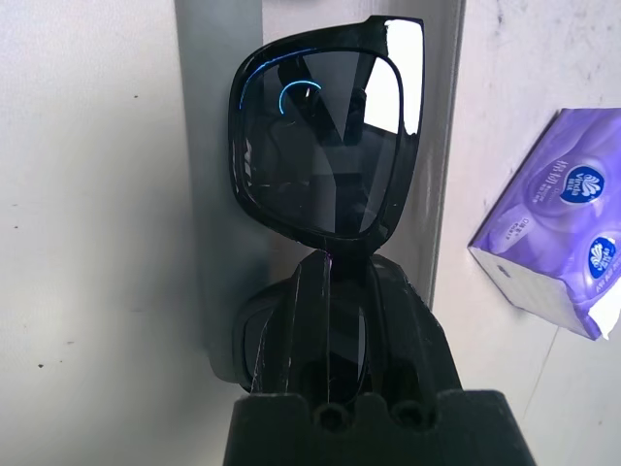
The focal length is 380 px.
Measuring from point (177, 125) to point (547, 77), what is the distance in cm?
23.9

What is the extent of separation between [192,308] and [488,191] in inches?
7.70

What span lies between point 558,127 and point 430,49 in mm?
165

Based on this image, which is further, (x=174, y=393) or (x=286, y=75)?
(x=174, y=393)

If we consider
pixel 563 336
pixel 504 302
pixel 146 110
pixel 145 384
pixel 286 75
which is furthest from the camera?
pixel 563 336

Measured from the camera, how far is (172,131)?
13.4cm

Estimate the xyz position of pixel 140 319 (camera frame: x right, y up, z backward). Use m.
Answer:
(-0.064, -0.034, -0.146)

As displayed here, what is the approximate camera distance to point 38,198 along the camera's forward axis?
118 mm

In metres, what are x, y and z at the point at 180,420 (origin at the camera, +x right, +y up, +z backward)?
(-0.055, -0.084, -0.168)

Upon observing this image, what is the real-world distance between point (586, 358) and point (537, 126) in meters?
0.32

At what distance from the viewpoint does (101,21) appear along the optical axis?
115 millimetres

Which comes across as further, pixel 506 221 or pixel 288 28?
pixel 506 221

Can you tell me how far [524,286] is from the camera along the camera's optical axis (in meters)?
0.24

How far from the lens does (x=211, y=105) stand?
0.13 meters

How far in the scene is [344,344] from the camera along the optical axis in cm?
12.2

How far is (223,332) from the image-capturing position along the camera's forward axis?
160 millimetres

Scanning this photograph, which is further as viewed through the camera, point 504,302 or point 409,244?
point 504,302

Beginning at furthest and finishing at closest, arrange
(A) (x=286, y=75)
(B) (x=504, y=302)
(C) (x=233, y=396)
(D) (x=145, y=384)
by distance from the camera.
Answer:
1. (B) (x=504, y=302)
2. (C) (x=233, y=396)
3. (D) (x=145, y=384)
4. (A) (x=286, y=75)

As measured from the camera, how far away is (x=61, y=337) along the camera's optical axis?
0.13m

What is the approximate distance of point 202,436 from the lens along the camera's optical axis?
177mm

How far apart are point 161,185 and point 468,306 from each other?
0.734ft

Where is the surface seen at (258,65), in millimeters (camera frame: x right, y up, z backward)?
(-12, 43, -99)

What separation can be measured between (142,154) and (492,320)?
275 mm
